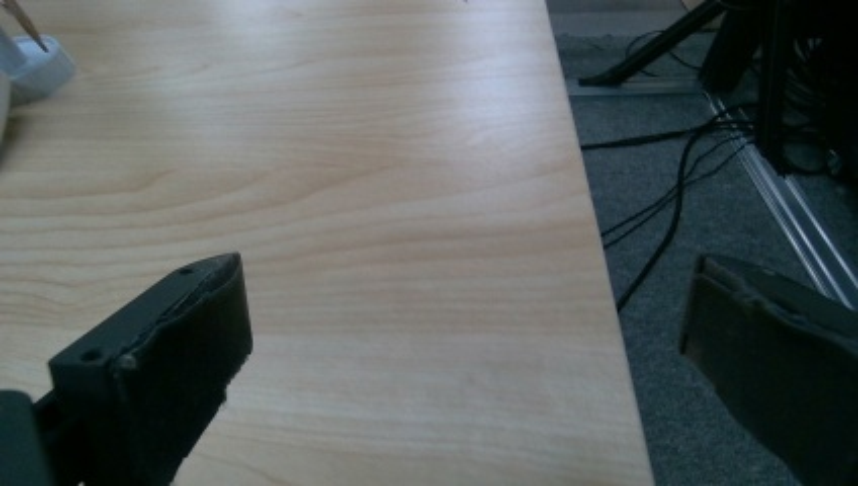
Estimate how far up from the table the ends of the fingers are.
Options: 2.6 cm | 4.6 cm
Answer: 4.6 cm
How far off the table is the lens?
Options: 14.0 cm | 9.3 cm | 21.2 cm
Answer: 14.0 cm
